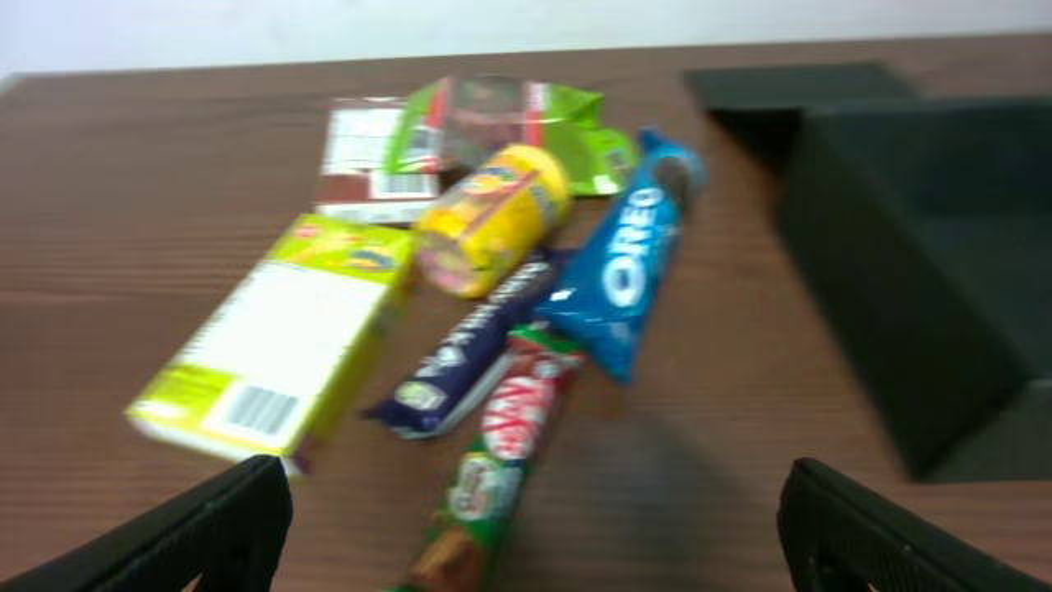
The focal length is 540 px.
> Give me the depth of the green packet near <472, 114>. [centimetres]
Approximately 39.6 cm.
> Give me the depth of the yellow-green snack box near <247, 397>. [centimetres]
Approximately 23.7 cm.
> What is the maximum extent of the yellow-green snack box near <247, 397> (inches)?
around 5.9 in
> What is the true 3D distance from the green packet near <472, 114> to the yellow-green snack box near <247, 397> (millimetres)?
Roughly 255 mm.
